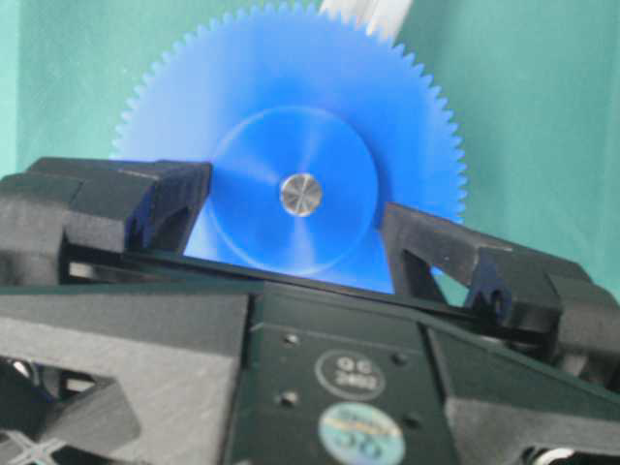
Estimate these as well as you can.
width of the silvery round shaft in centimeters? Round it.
1 cm.
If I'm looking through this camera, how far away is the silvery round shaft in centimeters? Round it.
18 cm.
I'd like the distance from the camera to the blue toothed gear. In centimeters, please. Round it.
17 cm.
